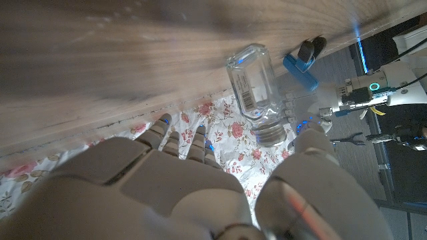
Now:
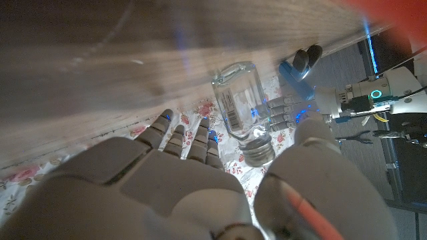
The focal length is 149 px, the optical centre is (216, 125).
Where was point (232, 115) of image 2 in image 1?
[247, 96]
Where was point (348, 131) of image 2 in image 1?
[342, 133]
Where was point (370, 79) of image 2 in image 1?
[368, 73]
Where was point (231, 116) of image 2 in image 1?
[246, 97]
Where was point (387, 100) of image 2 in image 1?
[386, 91]
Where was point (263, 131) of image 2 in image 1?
[275, 111]
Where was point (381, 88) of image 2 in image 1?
[379, 81]
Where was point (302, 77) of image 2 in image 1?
[307, 68]
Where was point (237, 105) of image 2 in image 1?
[252, 85]
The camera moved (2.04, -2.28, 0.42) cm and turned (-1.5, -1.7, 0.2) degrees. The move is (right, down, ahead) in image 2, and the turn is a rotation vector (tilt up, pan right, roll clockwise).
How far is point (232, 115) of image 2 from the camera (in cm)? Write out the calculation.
Match in image 1: (247, 96)
Lens distortion: small
With the camera's turn undone = (247, 96) rotated by (1.5, 1.7, -0.2) degrees = (252, 92)
Disparity in y = 92 - 115 = -23 px
Pixels from centre = 92 - 125 = -33 px
Depth = (focal length · move down - pixels from centre · move ahead) / disparity = (149 · (-2.28) - (-33) · 0.42) / (-23) = (-339.72 - (-13.86)) / (-23) = -325.86 / (-23) = 14.2 cm
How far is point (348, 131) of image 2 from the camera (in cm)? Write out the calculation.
Match in image 1: (342, 133)
Lens distortion: small
With the camera's turn undone = (342, 133) rotated by (1.5, 1.7, -0.2) degrees = (350, 129)
Disparity in x = 350 - 348 = 2 px, too small to triangulate
Depth by eye ≈ 154.5 cm
